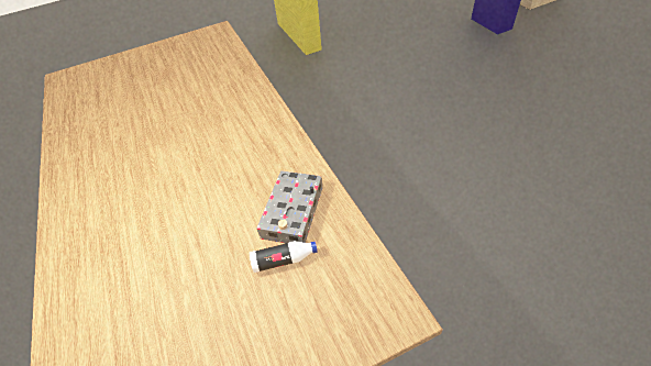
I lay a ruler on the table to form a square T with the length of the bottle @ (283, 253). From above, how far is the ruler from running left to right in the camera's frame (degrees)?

81

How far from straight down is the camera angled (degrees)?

42

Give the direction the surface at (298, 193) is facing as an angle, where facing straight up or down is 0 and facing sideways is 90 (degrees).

0

